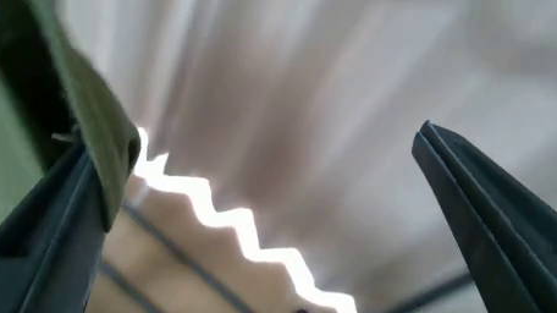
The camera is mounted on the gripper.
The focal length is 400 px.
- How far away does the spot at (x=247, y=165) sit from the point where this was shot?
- 1036 millimeters
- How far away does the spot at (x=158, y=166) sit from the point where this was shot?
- 1151 millimeters
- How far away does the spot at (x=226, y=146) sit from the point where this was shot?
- 1013 millimeters
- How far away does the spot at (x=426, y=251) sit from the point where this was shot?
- 971 millimeters
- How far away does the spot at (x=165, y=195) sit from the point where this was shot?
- 1097 millimeters
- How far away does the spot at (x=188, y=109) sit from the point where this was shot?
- 993 millimeters
